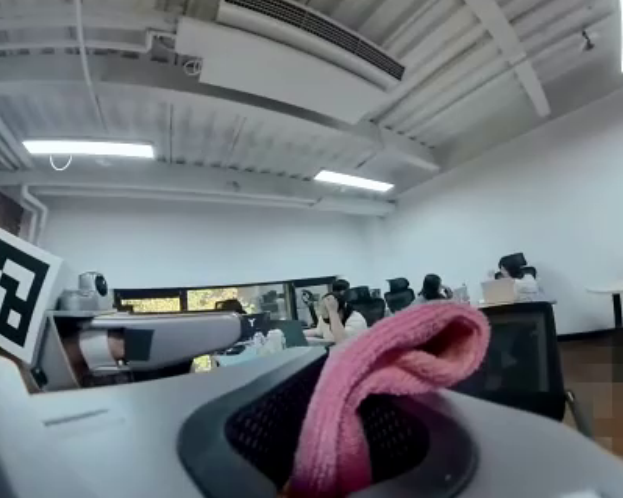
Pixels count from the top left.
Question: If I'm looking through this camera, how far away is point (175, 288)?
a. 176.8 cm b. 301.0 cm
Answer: b.

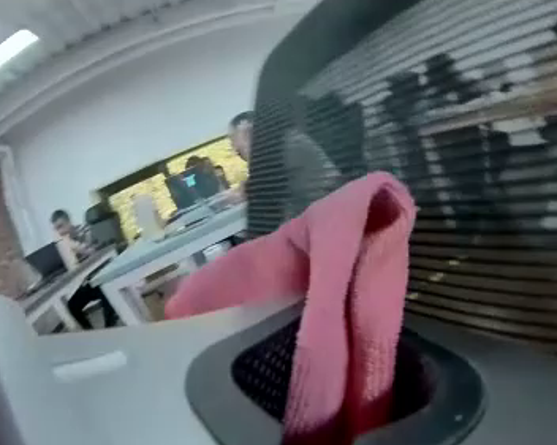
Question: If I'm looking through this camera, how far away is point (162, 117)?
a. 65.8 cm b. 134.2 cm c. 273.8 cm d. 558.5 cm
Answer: c.

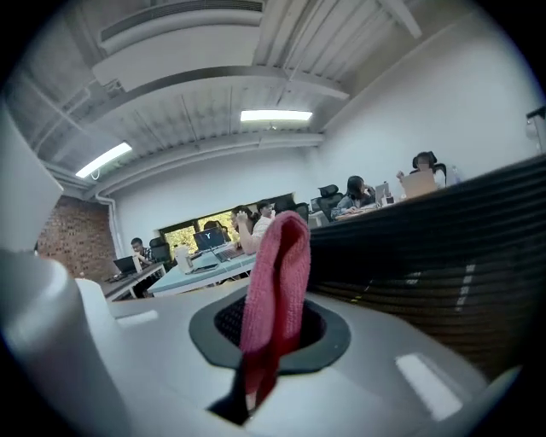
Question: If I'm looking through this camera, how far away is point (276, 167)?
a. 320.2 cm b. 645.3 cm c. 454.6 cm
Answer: a.

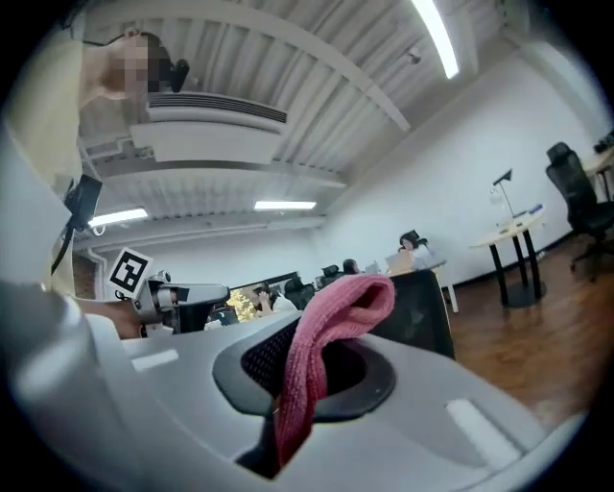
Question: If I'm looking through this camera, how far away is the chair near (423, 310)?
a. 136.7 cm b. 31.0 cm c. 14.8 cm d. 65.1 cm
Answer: b.

